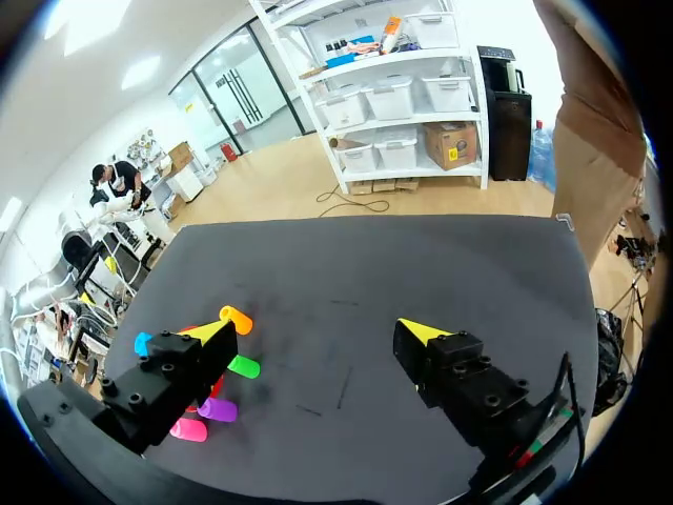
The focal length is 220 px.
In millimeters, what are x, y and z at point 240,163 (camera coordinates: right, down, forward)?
(-1545, -1527, 3744)

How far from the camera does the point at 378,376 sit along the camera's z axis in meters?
0.23

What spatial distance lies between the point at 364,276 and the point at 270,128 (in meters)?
4.20

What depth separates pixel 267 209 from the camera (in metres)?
2.13

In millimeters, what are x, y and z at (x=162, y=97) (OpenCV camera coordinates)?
(-3537, -3265, 3076)

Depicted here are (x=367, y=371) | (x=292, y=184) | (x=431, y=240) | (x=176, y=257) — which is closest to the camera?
(x=367, y=371)

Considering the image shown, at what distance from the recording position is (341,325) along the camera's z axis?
11.55 inches

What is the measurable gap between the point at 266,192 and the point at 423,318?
241.9 centimetres

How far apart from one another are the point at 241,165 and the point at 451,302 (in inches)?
158.86

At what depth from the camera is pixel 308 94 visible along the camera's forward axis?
128.7 centimetres

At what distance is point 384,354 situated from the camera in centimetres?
24.4

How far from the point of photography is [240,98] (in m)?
3.29

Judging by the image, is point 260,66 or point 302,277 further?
point 260,66

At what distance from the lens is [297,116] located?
336.1 centimetres

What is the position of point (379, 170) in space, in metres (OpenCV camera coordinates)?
(0.403, -0.541, 1.516)

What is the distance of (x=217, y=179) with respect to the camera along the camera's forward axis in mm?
3736

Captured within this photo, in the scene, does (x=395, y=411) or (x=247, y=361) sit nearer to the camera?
(x=395, y=411)

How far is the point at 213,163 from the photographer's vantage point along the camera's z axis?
157.99 inches

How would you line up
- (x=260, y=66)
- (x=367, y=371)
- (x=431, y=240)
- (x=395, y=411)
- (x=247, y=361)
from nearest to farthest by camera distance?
(x=395, y=411)
(x=367, y=371)
(x=247, y=361)
(x=431, y=240)
(x=260, y=66)

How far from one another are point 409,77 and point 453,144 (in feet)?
1.76

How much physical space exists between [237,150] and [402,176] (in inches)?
156.68

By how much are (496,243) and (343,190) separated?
1587 mm

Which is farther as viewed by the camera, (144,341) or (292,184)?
(292,184)
